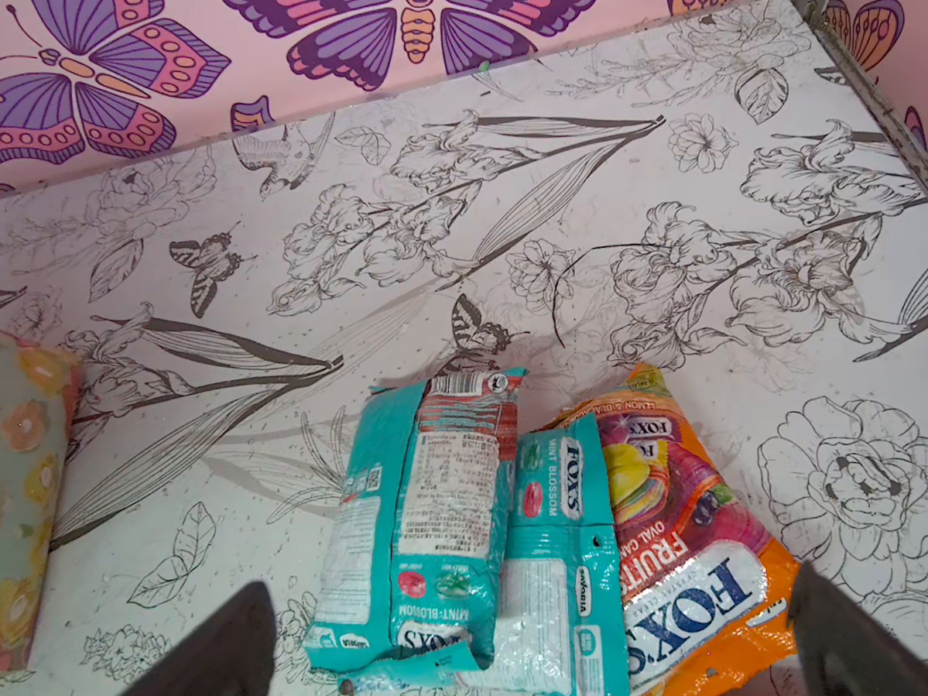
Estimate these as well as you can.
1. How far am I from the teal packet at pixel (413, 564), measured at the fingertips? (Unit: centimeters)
18.8 centimeters
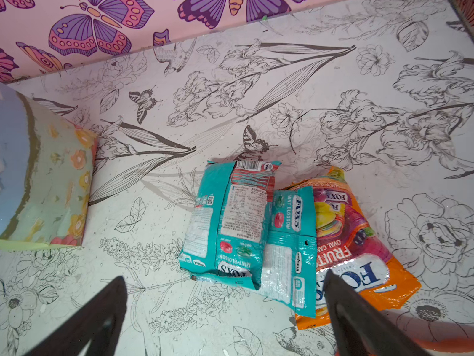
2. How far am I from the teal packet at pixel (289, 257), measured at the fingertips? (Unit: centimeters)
16.6 centimeters
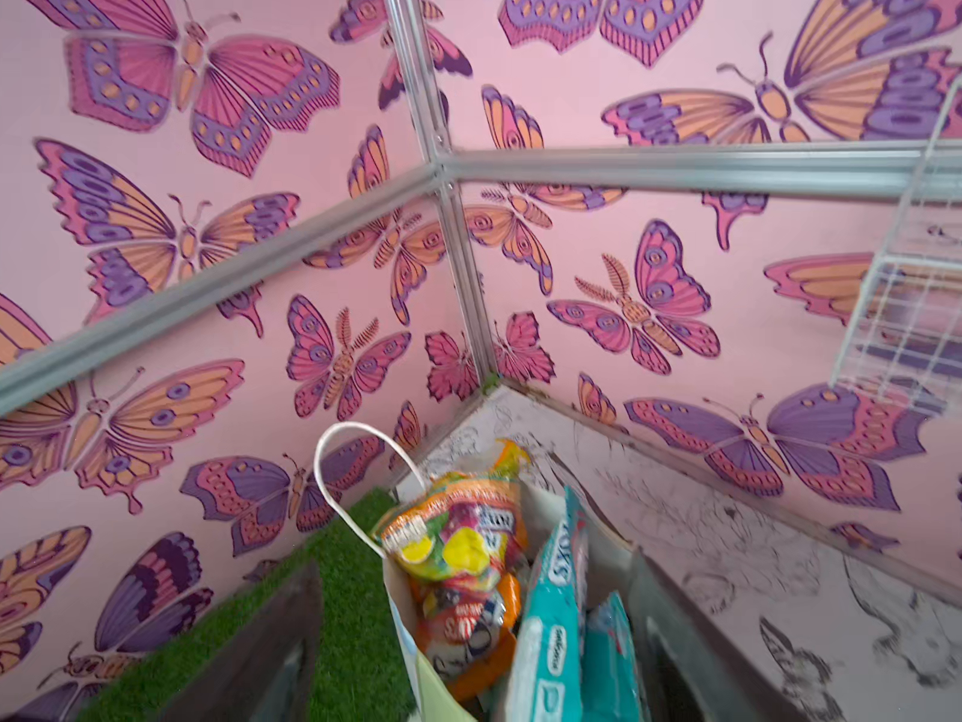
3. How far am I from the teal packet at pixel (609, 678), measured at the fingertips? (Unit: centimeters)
20.5 centimeters
